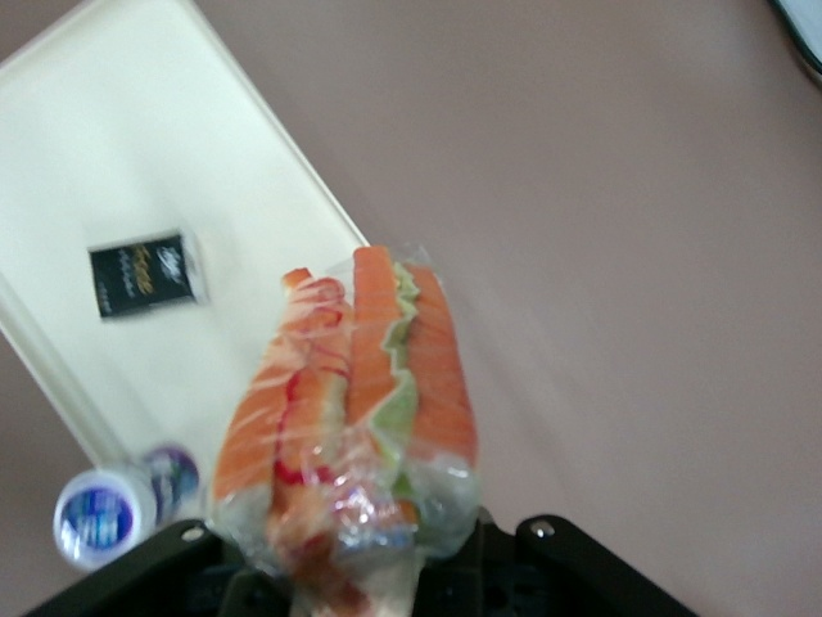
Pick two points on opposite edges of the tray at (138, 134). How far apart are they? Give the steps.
Real size ≈ 27.4 cm
Opposite edges: (7, 337), (287, 134)
Size in pixels = √((287 - 7)² + (337 - 134)²) = 346 px
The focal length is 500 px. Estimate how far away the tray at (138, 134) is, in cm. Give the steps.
Depth = focal length · real size / size in pixels = 500 · 27.4 / 346 = 39.6 cm
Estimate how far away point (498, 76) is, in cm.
38.9
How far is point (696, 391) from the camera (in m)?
0.380
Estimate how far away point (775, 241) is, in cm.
38.2
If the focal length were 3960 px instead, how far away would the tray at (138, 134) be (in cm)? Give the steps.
Depth = focal length · real size / size in pixels = 3960 · 27.4 / 346 = 313.6 cm
